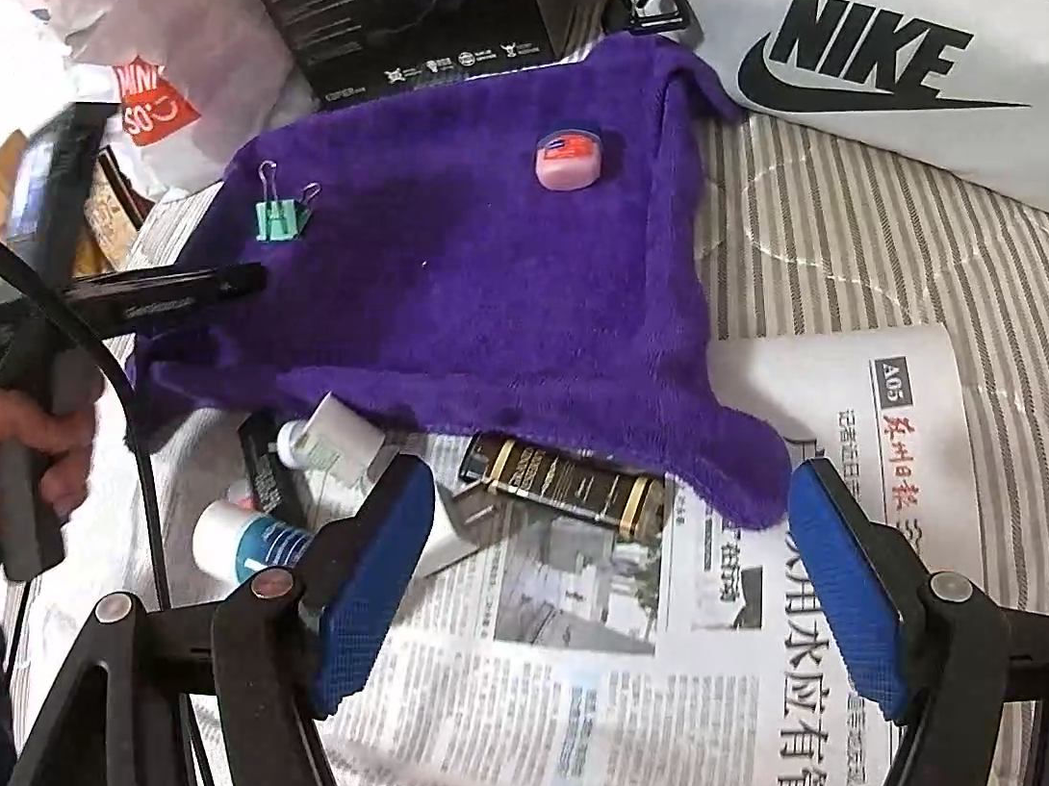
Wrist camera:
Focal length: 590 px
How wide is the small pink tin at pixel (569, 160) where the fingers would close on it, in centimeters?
3.5 centimeters.
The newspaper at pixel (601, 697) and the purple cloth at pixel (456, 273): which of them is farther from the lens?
The purple cloth.
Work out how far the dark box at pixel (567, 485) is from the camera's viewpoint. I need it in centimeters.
21.1 centimeters.
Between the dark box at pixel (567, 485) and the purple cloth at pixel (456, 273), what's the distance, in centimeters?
13.1 centimeters.
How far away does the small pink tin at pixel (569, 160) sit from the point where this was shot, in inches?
11.6 inches.
